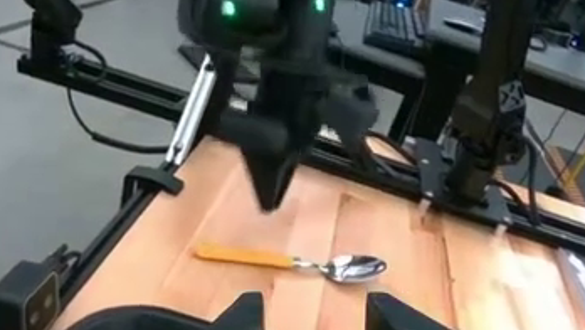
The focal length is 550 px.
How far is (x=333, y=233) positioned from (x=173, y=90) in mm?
336

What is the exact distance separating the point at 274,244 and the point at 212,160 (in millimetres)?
175

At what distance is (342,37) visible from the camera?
1194 millimetres

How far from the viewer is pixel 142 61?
3.486 meters

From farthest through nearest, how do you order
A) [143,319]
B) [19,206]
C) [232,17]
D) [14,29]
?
[14,29] → [19,206] → [232,17] → [143,319]

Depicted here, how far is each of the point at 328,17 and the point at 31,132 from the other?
2.227 meters

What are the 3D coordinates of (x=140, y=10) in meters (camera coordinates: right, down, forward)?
(-1.216, -1.216, 4.422)

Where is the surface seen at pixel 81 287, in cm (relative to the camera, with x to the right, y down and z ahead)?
(-17.4, 10.0, 43.4)

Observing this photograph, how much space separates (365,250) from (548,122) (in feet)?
14.520

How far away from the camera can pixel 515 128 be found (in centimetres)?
69.4

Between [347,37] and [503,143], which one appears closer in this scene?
[503,143]

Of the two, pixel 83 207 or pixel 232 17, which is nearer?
pixel 232 17

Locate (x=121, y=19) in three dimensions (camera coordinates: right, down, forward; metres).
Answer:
(-1.277, -1.078, 4.132)

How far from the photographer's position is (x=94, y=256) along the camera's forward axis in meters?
0.474

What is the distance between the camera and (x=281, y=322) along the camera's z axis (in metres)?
0.464

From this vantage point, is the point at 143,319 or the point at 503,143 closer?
the point at 143,319

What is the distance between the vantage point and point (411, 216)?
0.709 meters

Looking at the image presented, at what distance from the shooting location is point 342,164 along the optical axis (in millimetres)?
757

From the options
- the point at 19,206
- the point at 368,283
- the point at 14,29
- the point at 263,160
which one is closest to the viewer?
the point at 263,160

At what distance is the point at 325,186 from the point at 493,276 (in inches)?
9.16

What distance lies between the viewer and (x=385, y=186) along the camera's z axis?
0.750m

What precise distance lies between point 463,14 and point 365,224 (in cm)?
98.5

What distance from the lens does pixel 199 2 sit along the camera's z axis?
43.2cm
